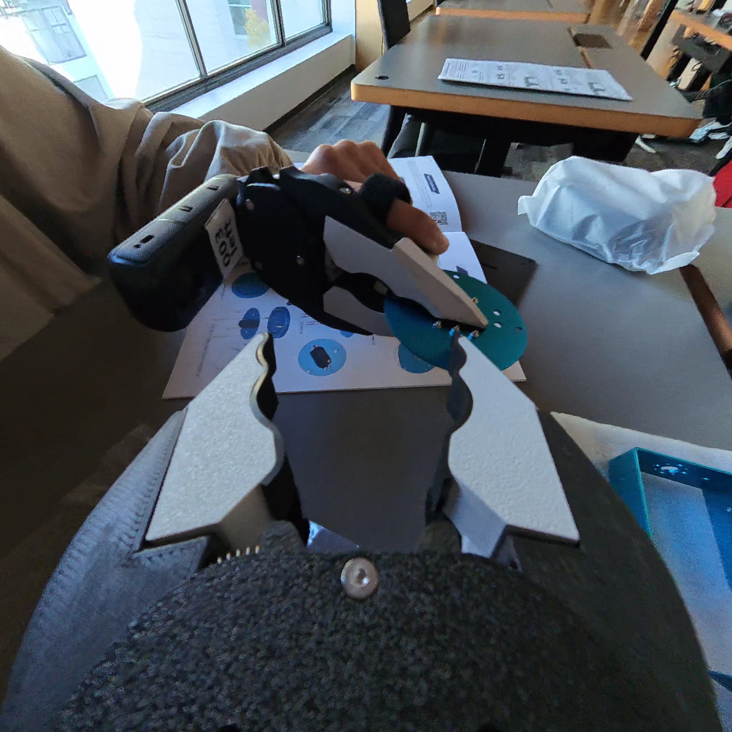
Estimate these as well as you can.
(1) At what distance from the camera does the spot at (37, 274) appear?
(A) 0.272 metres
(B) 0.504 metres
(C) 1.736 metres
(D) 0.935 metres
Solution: (A)
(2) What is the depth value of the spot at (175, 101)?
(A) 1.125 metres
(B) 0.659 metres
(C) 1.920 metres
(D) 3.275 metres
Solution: (C)
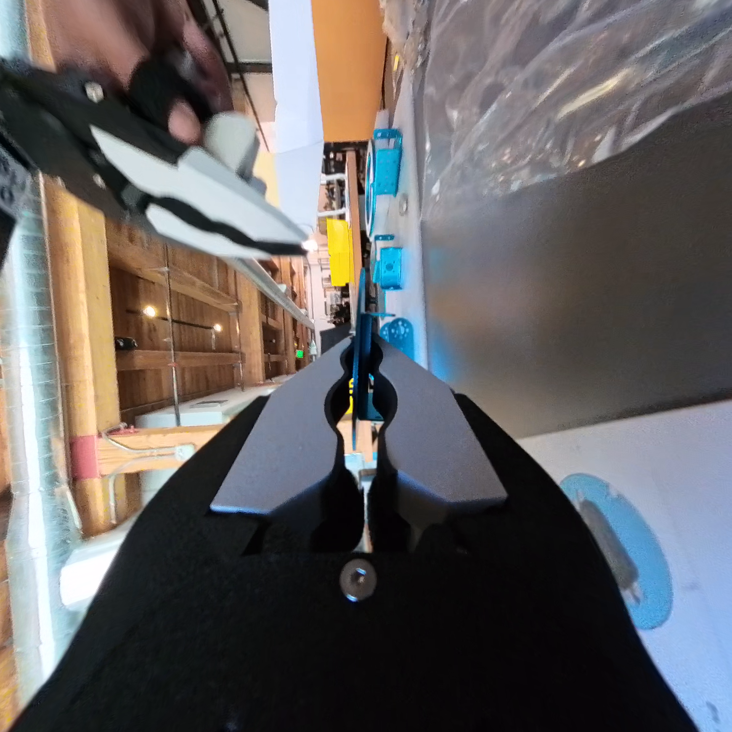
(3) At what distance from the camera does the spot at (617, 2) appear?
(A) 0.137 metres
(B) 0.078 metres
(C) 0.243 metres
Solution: (B)
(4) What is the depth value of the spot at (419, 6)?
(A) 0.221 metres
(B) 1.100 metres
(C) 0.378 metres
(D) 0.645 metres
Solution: (A)
